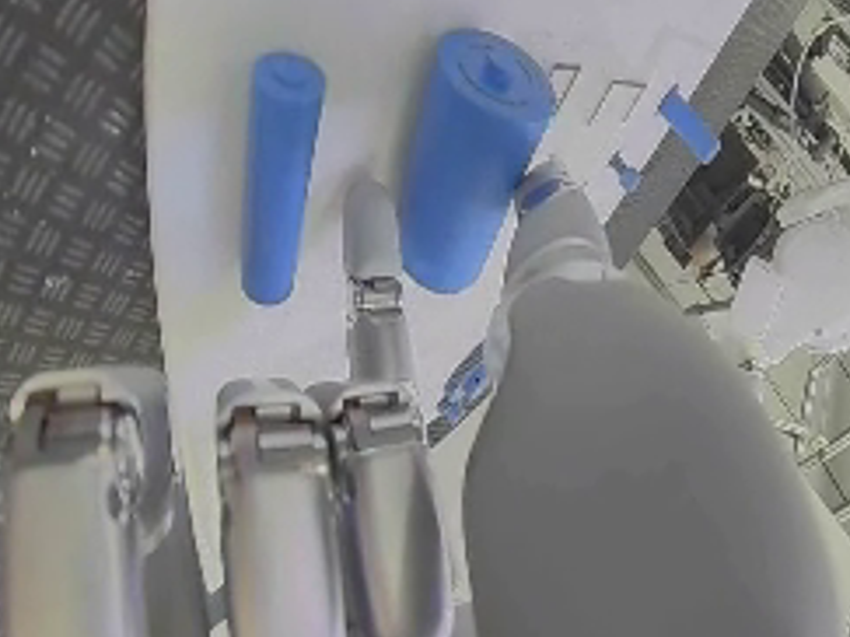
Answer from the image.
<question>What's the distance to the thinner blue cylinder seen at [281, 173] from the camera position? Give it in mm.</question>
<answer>88</answer>
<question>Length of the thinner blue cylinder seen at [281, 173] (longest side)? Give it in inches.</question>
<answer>1.9</answer>
